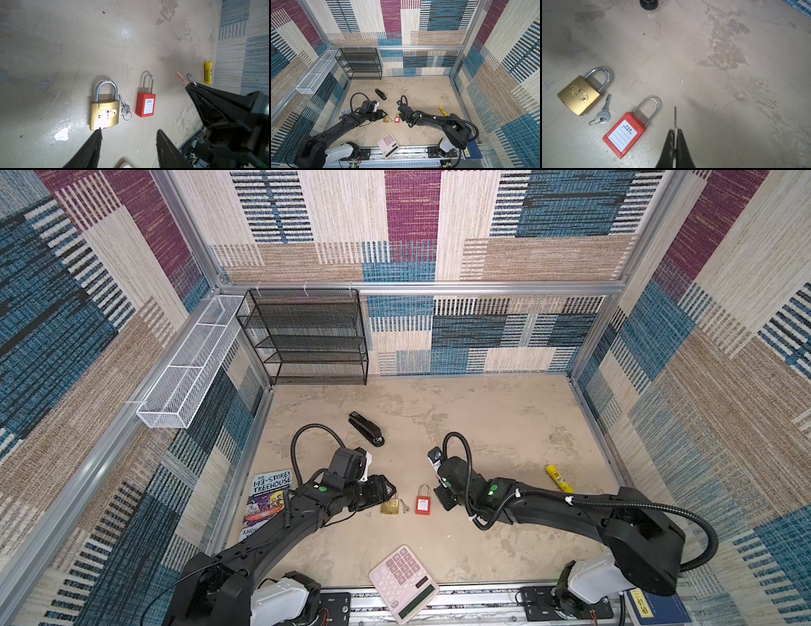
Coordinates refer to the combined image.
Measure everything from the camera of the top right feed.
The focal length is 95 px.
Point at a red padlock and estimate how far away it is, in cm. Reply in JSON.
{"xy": [625, 135], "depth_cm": 13.5}
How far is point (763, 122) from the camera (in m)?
0.187
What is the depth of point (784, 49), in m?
0.244
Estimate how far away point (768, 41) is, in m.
0.244
